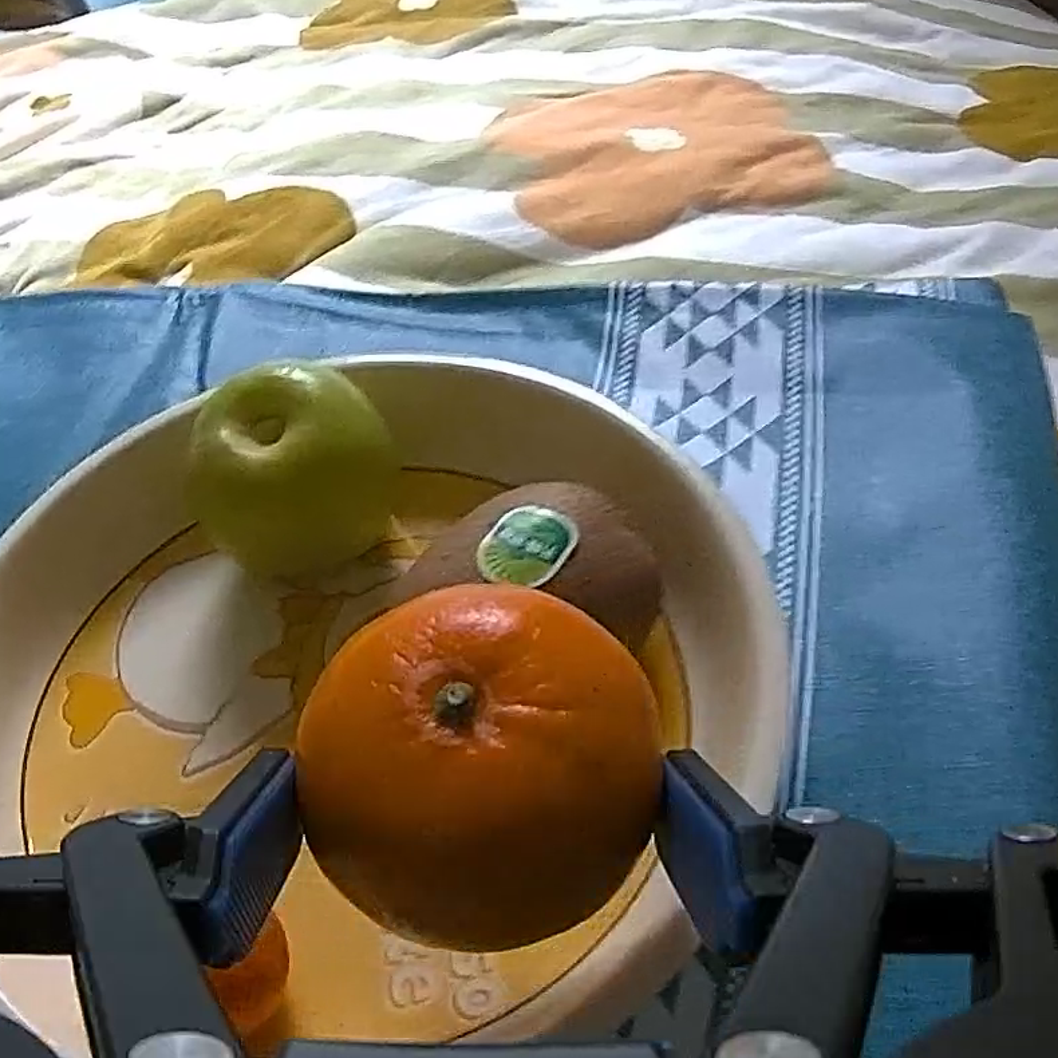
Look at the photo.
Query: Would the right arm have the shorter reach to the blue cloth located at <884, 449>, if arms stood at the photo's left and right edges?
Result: Yes
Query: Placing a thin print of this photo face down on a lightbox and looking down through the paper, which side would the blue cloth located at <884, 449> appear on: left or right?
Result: Left
